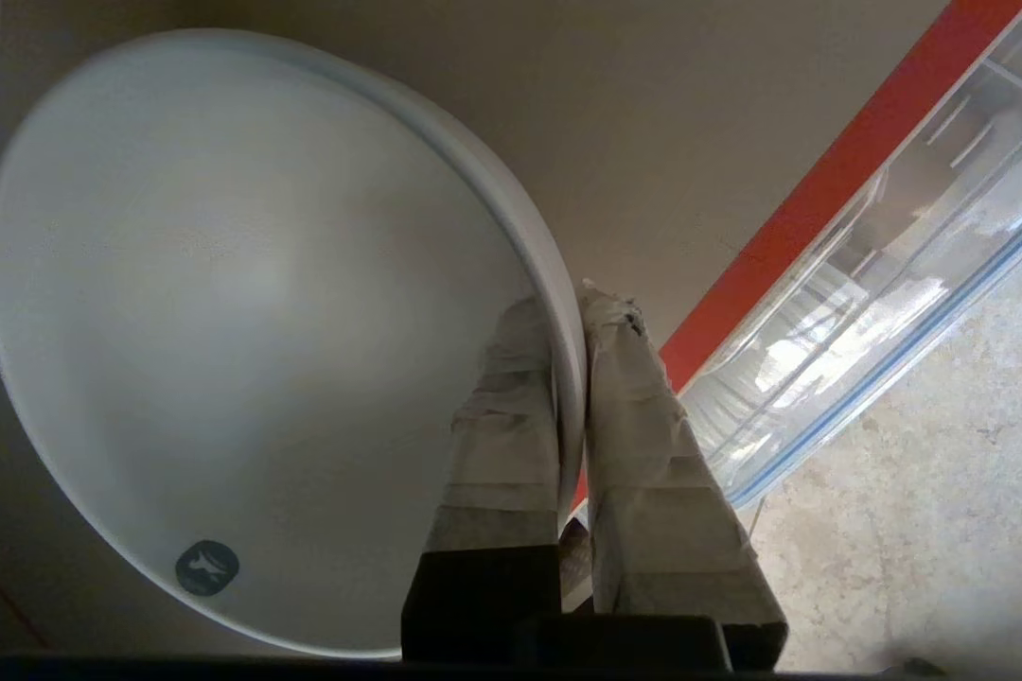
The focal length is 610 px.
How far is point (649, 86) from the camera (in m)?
0.124
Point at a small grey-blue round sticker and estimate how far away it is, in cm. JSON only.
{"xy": [207, 564], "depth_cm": 13.6}
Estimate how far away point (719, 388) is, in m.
0.326
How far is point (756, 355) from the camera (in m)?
0.314
